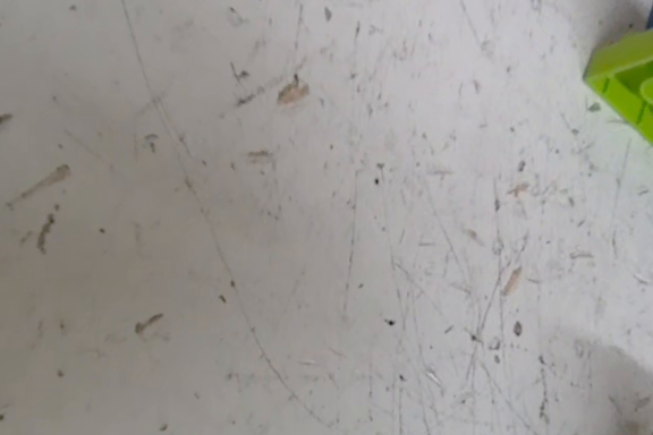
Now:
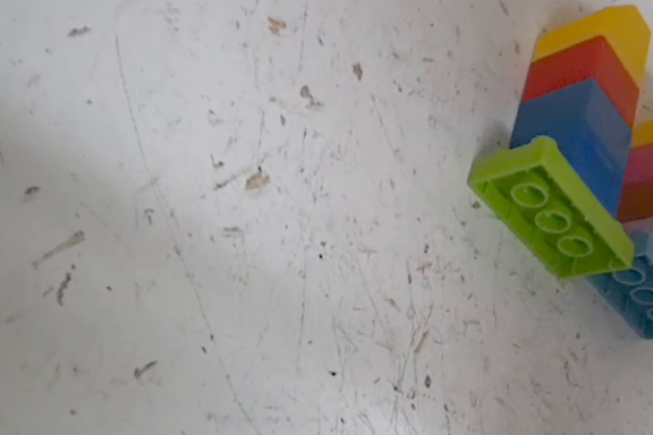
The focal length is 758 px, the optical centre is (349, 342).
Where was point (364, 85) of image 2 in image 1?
out of view
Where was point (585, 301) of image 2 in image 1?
out of view
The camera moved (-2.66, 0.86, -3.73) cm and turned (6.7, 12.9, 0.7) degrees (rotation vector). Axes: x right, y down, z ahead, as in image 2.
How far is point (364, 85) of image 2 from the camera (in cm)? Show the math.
Match in image 1: out of view, so can't triangulate
Depth ≈ 23.6 cm
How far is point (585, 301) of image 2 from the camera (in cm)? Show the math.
Match in image 1: out of view, so can't triangulate
Depth ≈ 31.7 cm
